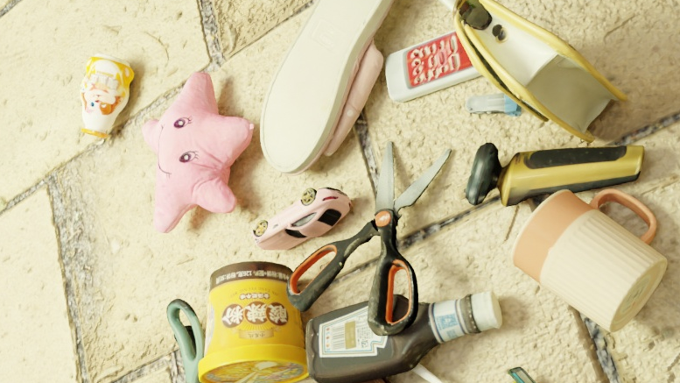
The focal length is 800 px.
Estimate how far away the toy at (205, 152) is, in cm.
97.1
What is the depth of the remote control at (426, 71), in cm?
84.0
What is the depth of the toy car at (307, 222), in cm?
88.5
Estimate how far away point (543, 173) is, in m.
0.71
